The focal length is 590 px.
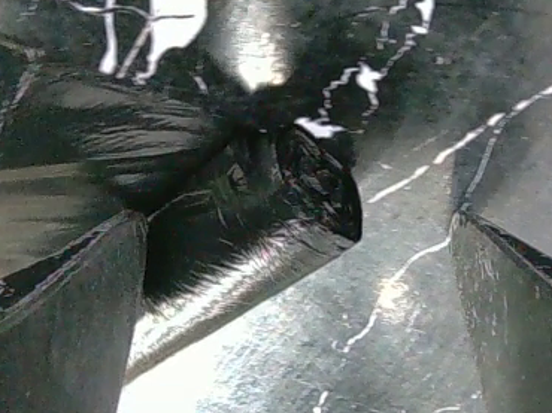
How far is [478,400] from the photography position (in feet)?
0.63

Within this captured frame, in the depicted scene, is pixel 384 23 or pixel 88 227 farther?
pixel 88 227

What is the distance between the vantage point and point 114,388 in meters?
0.13

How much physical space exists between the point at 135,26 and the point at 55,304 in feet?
0.22

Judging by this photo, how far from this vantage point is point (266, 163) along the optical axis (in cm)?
13.1

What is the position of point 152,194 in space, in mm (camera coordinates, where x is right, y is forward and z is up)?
(-30, 144, 3)

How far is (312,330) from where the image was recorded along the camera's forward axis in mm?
185

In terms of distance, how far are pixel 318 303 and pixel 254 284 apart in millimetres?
43

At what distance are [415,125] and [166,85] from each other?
0.06 metres

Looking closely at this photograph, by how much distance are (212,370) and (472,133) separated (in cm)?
12.3

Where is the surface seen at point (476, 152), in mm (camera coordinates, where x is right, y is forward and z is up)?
(48, 137, 13)

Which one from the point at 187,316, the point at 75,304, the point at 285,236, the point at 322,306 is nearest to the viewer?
the point at 75,304

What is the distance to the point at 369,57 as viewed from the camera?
0.13 m

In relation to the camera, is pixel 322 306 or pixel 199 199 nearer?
pixel 199 199

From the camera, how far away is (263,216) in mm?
129

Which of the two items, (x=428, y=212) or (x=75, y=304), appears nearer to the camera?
(x=75, y=304)

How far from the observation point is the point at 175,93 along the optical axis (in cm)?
14.1

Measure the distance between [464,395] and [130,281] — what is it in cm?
11.9

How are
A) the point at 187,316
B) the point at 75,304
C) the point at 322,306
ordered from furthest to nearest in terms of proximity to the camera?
the point at 322,306 > the point at 187,316 > the point at 75,304

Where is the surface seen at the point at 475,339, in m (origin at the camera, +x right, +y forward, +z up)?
(0.044, 0.130, -0.029)

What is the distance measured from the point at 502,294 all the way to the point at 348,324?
76mm

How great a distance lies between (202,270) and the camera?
0.14 m

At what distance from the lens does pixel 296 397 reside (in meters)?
0.21
